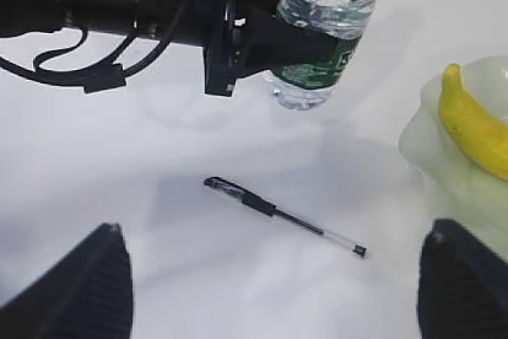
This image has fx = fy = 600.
Which way is the pen at pixel (217, 183) from the gripper, left or right? Answer: left
how far till the fingertips are even with the pen at pixel (217, 183)
Measure in metres. Number only. Answer: 0.364
